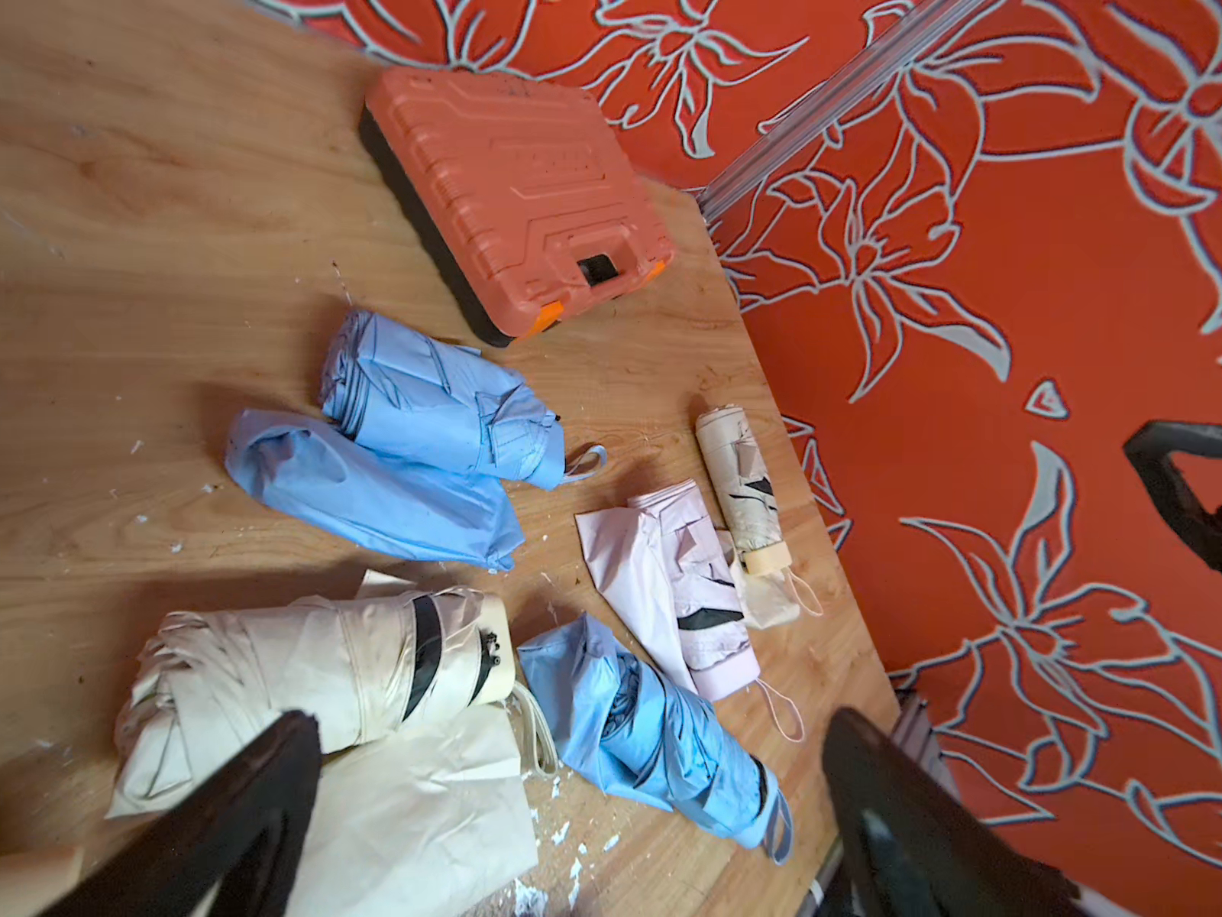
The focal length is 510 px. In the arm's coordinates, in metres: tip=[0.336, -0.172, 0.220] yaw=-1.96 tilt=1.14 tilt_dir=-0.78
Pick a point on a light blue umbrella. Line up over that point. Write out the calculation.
Light blue umbrella: at (416, 396)
Where the gripper would land: (283, 751)
Error right in the image ≈ 0.016 m
Error up in the image ≈ 0.161 m
Image right, in the arm's axes = (cos(yaw), sin(yaw)) = (cos(-1.96), sin(-1.96)) = (-0.379, -0.925)
Image up, in the arm's axes = (-sin(yaw), cos(yaw)) = (0.925, -0.379)
Move = error right × image right + error up × image up = 0.016 × (-0.379, -0.925) + 0.161 × (0.925, -0.379) = (0.143, -0.076) m
New position = tip + move = (0.336, -0.172) + (0.143, -0.076) = (0.479, -0.248) m
Distance to move = √(0.143² + (-0.076)²) = 0.162 m
Lined up before moving (within 0.02 m)? 0.162 ≥ 0.02, so no
